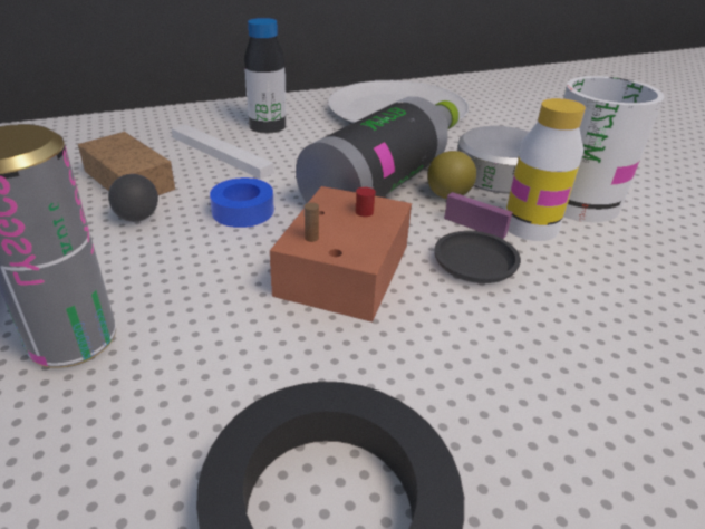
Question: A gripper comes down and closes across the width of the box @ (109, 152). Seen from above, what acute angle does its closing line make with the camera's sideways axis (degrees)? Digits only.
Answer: 46

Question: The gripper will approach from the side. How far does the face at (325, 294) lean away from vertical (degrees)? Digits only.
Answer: 0

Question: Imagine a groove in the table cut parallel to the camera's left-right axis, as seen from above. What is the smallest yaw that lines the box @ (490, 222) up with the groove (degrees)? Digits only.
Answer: 35

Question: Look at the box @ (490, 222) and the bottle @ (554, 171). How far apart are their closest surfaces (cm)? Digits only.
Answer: 0.7

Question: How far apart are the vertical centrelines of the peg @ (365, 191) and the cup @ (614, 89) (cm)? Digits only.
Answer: 21.8

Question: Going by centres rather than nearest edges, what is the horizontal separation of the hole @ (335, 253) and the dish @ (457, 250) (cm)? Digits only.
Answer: 11.6

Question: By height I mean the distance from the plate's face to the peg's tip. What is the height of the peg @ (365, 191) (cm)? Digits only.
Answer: 1.7

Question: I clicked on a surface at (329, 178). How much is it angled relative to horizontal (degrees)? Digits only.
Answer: 90

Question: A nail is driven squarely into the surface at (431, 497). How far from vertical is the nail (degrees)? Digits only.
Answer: 0

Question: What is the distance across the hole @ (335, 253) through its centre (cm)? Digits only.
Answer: 0.9

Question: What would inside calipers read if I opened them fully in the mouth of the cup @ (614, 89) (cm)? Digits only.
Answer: 6.2

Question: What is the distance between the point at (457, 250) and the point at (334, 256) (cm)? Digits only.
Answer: 11.6

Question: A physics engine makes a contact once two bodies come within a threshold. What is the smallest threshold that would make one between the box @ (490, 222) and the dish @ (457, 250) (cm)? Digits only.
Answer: 1.2

